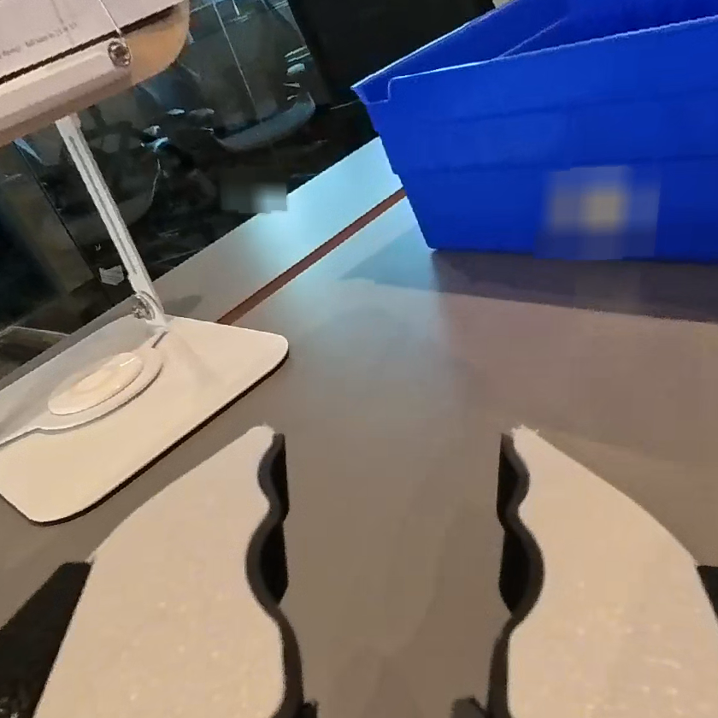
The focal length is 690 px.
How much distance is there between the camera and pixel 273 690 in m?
0.070

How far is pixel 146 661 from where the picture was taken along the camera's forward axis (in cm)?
7.4

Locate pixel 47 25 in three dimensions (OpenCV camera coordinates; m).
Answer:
(-0.156, -0.161, 0.398)

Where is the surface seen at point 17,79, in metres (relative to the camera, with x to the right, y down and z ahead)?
(-0.164, -0.128, 0.376)

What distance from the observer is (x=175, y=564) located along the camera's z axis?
90 mm

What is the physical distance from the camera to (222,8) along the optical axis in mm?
3962

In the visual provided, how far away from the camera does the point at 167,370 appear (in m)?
0.437

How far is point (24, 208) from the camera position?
365.4cm

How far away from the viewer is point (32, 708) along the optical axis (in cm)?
6.9

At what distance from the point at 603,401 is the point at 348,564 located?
11.8cm

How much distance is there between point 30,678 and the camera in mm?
72

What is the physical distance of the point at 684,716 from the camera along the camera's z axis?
0.065m

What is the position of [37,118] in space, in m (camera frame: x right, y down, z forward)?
(-0.164, -0.116, 0.394)
